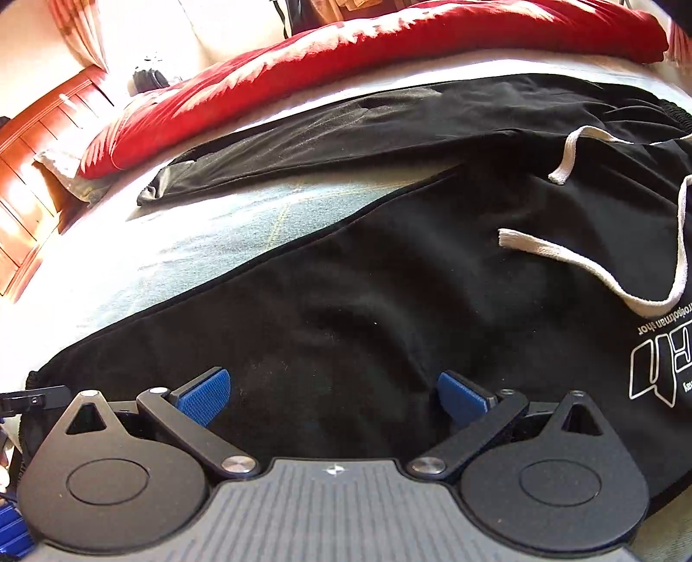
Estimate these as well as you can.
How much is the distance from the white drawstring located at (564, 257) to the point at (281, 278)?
approximately 18.3 cm
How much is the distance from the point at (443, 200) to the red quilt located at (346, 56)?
approximately 51.3 cm
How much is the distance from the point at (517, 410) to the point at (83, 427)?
approximately 11.9 cm
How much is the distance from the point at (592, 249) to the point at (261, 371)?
approximately 21.0 cm
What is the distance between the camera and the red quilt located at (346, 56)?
approximately 51.1 cm
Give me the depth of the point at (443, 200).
approximately 20.8 cm
